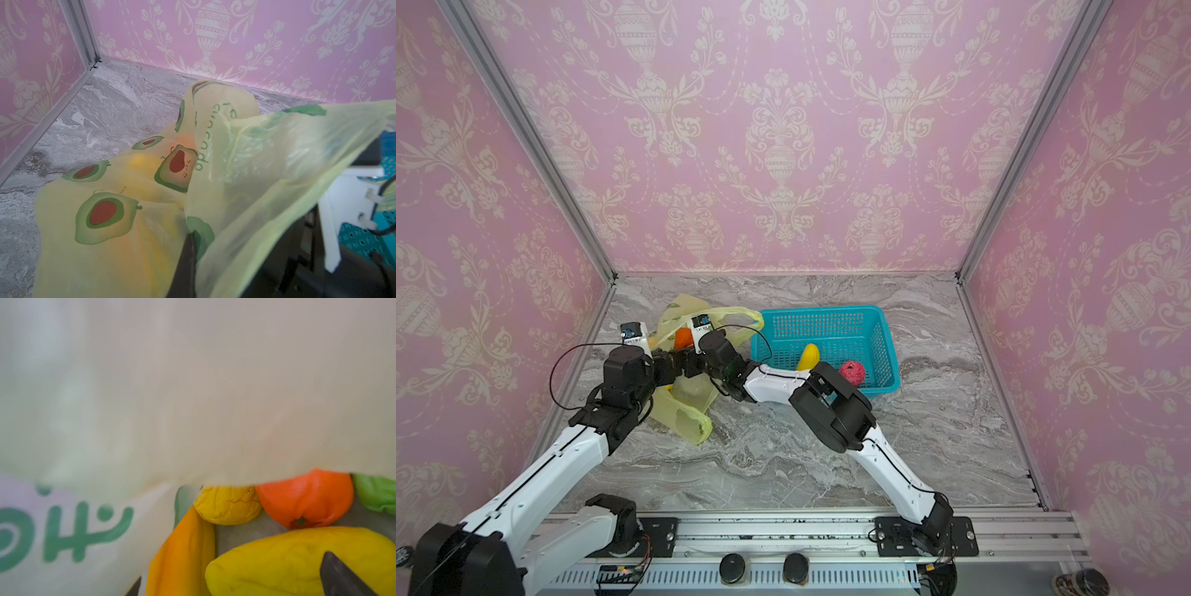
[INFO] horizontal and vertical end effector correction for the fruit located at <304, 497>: Right: 4.9 centimeters / up: 0.4 centimeters
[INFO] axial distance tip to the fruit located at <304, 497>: 3.9 centimeters
